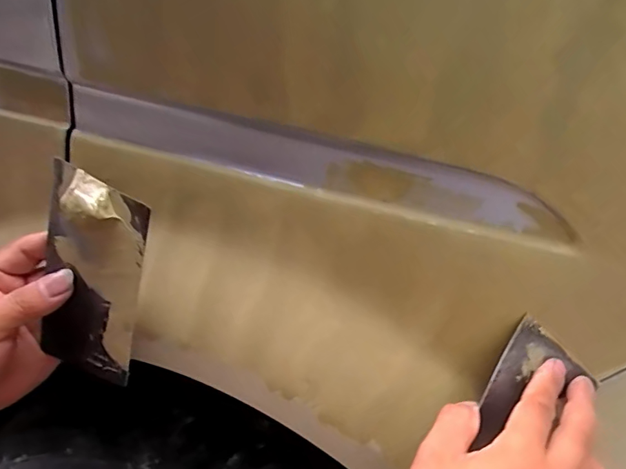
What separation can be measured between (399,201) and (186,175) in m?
0.149

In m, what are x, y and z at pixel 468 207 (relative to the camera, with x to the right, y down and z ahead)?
(0.099, -0.017, 0.280)

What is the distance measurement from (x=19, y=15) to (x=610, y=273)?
0.444 meters

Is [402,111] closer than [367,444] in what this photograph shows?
Yes

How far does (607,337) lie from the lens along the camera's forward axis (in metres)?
0.270

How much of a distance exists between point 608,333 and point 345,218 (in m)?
0.187

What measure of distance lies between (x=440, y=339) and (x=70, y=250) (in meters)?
0.251

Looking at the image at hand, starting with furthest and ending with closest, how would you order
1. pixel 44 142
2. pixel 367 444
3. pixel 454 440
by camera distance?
pixel 44 142
pixel 367 444
pixel 454 440

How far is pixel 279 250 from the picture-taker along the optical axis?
31.9 cm

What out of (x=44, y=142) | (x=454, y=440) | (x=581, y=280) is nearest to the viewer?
(x=454, y=440)

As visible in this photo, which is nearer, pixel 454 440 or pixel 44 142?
pixel 454 440

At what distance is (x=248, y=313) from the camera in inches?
13.01

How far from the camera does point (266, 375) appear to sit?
32.7 centimetres

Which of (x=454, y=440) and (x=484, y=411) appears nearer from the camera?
(x=454, y=440)

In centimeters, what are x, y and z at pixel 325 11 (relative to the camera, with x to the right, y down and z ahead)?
(0.9, -13.1, 28.0)

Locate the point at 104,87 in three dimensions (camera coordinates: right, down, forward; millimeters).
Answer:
(-138, -99, 341)

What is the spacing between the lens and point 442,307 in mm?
295

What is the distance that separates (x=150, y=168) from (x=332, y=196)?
0.132 m

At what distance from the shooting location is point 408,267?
296 millimetres

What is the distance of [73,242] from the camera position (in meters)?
0.323

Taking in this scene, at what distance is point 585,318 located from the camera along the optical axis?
271mm

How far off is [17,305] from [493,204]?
30.4cm

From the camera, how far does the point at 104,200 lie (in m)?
0.303
